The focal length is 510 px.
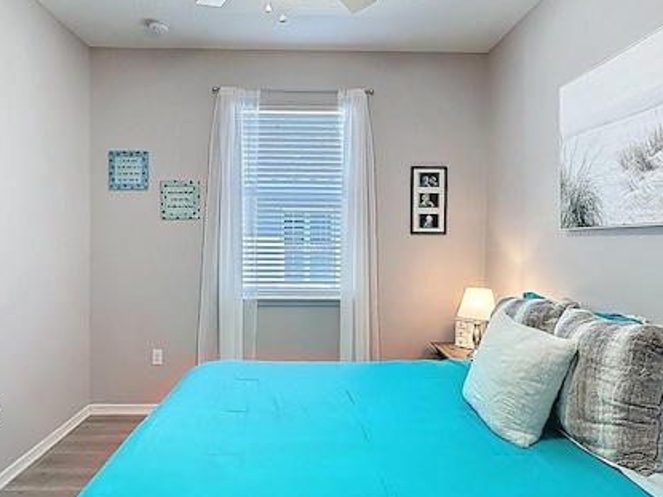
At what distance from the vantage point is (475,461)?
1530 millimetres

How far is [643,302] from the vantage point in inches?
81.7

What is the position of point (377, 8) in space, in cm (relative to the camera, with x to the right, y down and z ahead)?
(27, -142, 300)

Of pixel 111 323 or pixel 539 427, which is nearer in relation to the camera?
pixel 539 427

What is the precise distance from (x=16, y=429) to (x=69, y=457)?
1.22 feet

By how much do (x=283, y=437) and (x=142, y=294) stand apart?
7.81 feet

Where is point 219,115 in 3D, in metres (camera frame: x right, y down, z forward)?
(-0.81, -0.95, 3.61)

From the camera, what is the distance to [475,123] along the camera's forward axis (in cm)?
382

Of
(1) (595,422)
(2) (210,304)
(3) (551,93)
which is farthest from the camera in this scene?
(2) (210,304)

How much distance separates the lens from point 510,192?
11.1ft

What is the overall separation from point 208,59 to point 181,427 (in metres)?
2.80

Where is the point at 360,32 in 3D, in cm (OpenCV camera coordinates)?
(18, -143, 336)

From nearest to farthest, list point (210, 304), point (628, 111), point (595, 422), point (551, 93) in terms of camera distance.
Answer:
point (595, 422)
point (628, 111)
point (551, 93)
point (210, 304)

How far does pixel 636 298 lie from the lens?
212 cm

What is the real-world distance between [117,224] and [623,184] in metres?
3.16

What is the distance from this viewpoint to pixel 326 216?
12.4ft

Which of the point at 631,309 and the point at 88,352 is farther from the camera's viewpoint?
the point at 88,352

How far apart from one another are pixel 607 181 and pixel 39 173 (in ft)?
9.81

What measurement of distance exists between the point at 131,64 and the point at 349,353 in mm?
2617

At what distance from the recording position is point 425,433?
1.74 m

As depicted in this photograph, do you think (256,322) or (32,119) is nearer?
(32,119)

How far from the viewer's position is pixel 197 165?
368cm

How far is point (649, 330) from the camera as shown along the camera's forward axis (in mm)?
1559
